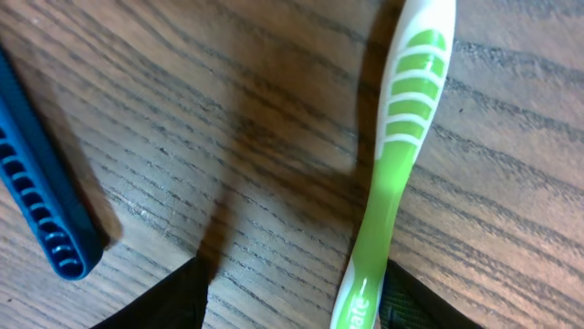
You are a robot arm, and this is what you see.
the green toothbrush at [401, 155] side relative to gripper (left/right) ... right
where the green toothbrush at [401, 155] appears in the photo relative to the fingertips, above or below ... above
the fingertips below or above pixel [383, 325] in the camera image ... above
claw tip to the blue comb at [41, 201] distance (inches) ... 2.9
